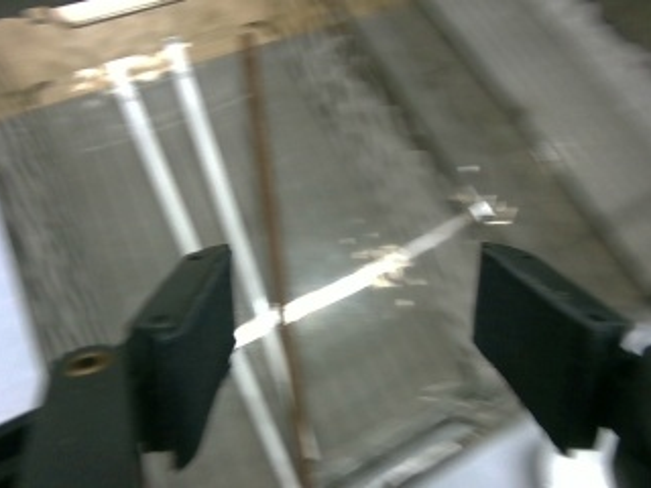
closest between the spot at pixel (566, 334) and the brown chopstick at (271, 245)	the spot at pixel (566, 334)
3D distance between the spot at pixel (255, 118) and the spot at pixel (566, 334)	22 cm
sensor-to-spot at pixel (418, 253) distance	24 cm
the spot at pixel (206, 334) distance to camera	8 cm
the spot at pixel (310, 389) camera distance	20 cm
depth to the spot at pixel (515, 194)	26 cm
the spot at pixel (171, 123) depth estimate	25 cm
